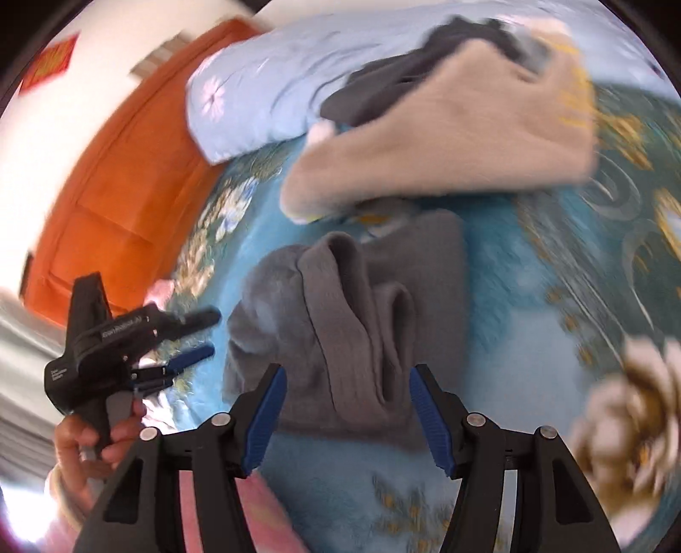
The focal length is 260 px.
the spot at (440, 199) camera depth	0.258 m
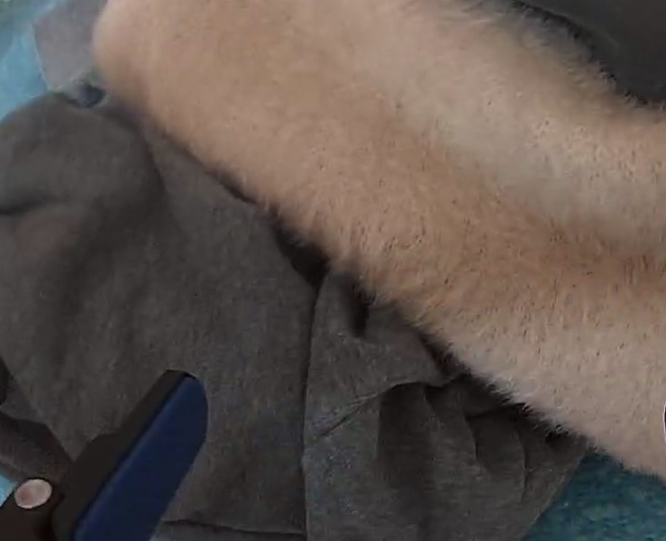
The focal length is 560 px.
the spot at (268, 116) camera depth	0.161 m
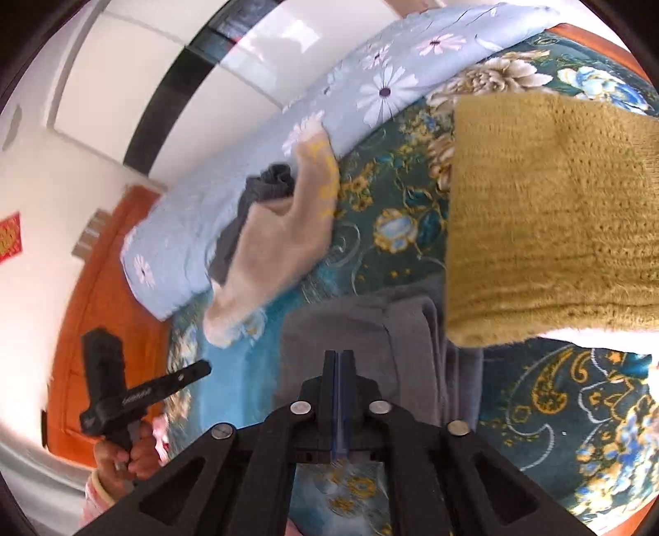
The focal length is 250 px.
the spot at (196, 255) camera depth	0.814 m
